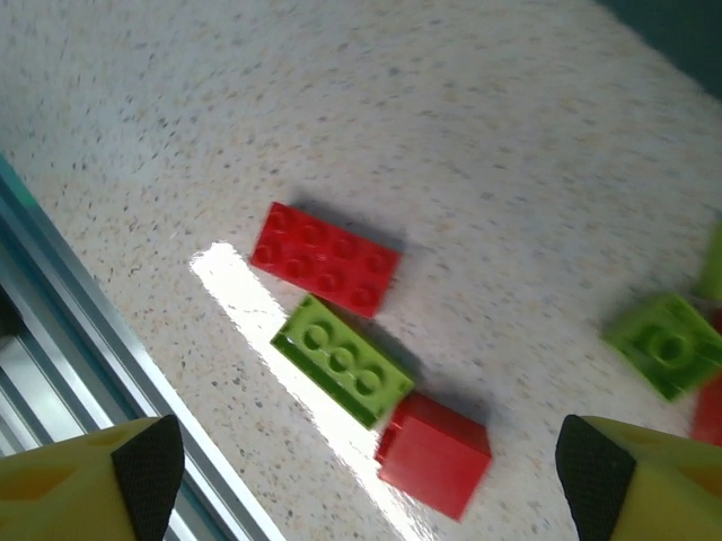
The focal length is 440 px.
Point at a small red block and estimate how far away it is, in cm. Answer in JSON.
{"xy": [434, 454], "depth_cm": 17.9}
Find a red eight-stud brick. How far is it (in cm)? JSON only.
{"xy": [325, 259], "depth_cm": 19.7}
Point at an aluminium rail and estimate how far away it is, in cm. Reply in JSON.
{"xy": [103, 373], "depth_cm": 24.9}
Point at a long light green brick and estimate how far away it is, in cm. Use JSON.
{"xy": [341, 358], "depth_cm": 20.8}
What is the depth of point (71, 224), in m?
0.243
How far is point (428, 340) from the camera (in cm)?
20.9
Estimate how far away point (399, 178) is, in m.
0.208
